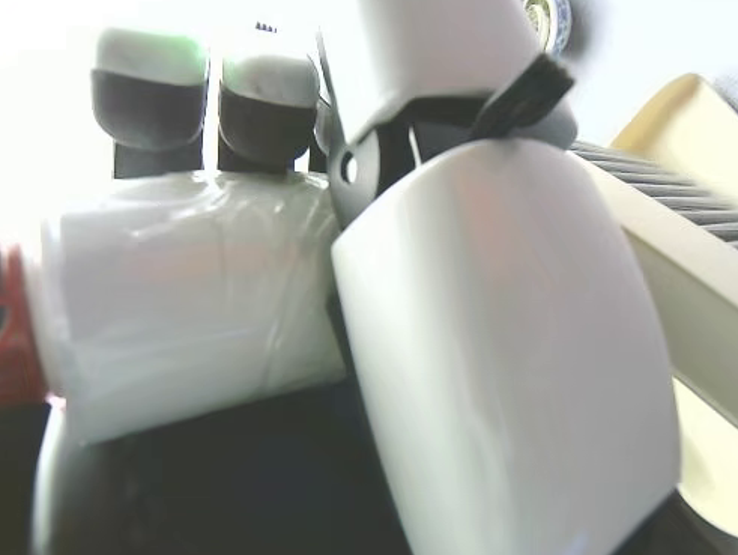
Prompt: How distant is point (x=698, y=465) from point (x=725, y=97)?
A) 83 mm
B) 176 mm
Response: B)

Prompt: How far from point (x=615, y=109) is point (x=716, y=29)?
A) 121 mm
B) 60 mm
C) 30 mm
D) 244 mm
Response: B)

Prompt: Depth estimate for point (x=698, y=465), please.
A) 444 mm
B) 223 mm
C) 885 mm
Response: B)

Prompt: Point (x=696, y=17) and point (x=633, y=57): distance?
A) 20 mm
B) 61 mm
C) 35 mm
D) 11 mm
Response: C)

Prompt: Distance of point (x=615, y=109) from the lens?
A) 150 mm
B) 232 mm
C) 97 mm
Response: B)

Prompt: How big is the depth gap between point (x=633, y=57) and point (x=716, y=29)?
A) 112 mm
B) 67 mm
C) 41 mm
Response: C)

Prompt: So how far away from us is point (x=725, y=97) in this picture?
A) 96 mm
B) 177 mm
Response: B)

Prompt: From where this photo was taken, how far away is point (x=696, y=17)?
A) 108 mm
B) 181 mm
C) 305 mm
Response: B)

